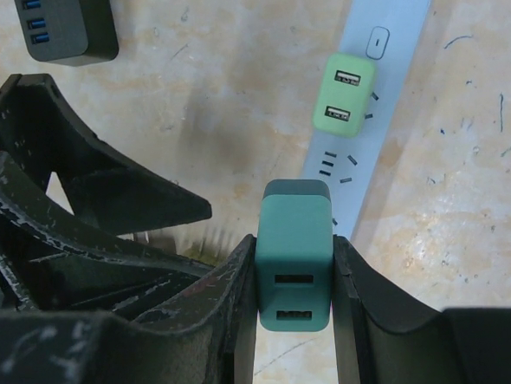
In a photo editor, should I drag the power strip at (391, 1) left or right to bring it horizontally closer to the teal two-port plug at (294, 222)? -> Left
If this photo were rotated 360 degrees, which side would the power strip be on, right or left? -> Right
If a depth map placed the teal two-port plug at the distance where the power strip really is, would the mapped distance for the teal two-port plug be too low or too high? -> Too high
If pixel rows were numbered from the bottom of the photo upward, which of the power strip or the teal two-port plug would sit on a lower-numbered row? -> The teal two-port plug
